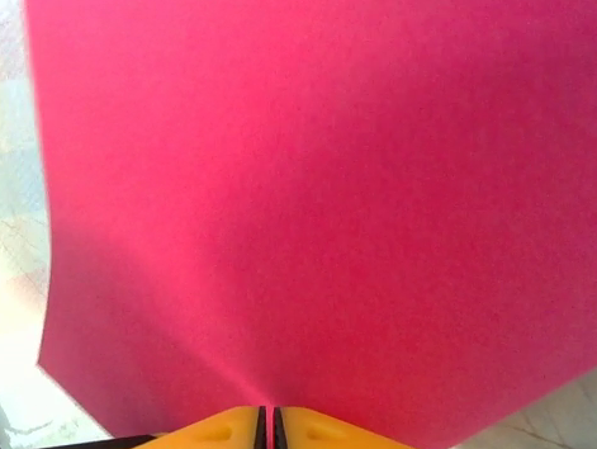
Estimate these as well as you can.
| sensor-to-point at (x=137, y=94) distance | 0.123 m |
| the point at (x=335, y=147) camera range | 0.090 m |
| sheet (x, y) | (x=318, y=166) |
